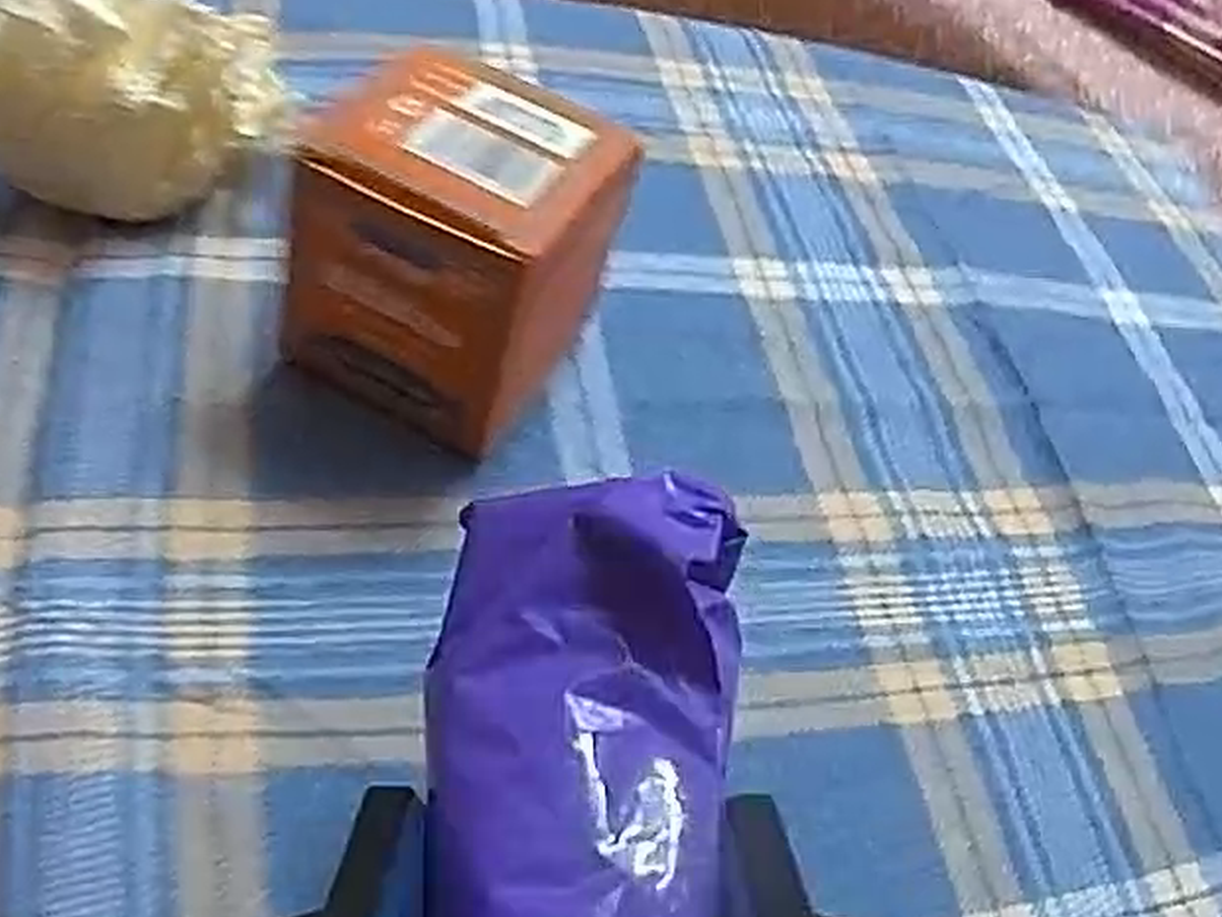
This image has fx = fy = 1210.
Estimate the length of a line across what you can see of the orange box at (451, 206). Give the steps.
Real size ≈ 6.0 cm
Opposite edges: (361, 397), (510, 82)
Size in the image = √((510 − 361)² + (397 − 82)²) = 348 px
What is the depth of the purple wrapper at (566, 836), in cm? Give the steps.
Real size ≈ 2.7 cm
Opposite edges: (429, 835), (718, 838)
Size in the image = √((718 − 429)² + (838 − 835)²) = 289 px
Distance from the camera = focal length × real size ÷ size in the image = 1210 × 2.7 ÷ 289 = 11.3 cm
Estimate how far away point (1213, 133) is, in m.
0.62
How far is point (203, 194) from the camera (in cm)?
23.2
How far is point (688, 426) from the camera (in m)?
0.23
